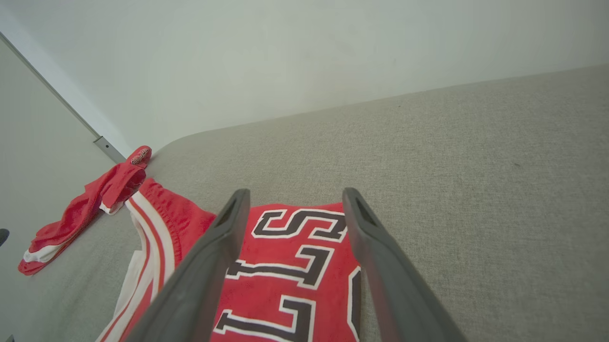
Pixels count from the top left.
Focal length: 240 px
1. Please compute the straight-line distance between the surface at (x=80, y=59) and the surface at (x=206, y=268).
106.5 cm
2. Compared with the surface at (x=206, y=268), is the surface at (x=96, y=237) closer to the camera?
nope
3. I need the actual distance from the surface at (x=47, y=272) to the surface at (x=141, y=29), not the on-screen one.
58.1 cm
4. Taking 100 cm as the threshold, is the surface at (x=392, y=81) beyond it from the camera?
nope
5. What is the depth value of the surface at (x=141, y=29)?
59.1 cm
6. Need depth of the surface at (x=484, y=242) from the camera.
14.3 cm
7. distance from camera to the surface at (x=80, y=59)?
74.7 cm
